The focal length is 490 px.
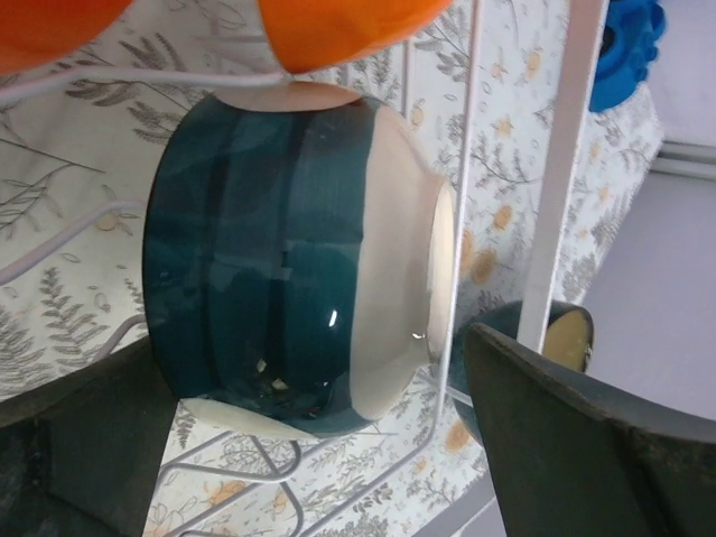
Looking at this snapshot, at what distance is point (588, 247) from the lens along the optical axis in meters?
0.491

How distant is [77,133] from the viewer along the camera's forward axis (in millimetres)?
165

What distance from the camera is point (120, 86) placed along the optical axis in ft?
0.557

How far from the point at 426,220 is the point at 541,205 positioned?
76 millimetres

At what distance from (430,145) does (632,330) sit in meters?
0.376

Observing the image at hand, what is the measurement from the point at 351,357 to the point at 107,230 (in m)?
0.126

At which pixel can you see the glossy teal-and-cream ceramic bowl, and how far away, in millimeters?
[273,257], 100 millimeters

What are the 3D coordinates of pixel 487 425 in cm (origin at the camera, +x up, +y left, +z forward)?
(-4.1, -3.4, 12.9)

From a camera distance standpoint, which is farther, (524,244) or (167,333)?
(524,244)

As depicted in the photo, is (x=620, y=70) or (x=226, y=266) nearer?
(x=226, y=266)

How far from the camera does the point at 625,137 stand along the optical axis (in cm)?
46.7

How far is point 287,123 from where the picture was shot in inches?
4.29

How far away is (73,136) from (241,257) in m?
0.109

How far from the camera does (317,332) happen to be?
0.103 meters

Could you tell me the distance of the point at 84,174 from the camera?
0.170 metres

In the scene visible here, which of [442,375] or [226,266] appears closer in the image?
[226,266]

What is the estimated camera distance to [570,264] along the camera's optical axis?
1.565 feet

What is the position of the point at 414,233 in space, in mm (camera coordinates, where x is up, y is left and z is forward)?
(8, -13, 112)
